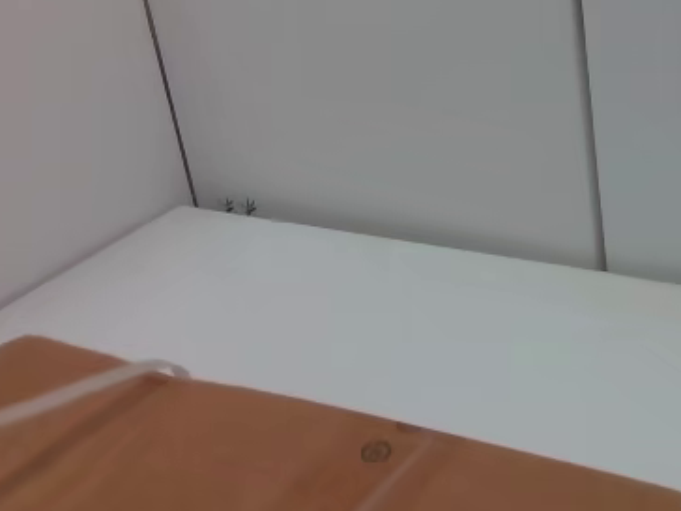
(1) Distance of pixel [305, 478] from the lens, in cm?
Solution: Close to 53.4 cm.
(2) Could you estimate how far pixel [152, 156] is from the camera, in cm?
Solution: The camera is 97.7 cm from pixel [152, 156].
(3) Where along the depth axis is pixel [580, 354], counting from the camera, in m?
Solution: About 0.657 m from the camera.
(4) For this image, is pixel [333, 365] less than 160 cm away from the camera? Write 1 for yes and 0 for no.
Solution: 1
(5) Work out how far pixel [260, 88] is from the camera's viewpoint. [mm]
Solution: Roughly 896 mm.
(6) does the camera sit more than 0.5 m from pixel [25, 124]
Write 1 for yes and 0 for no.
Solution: 1
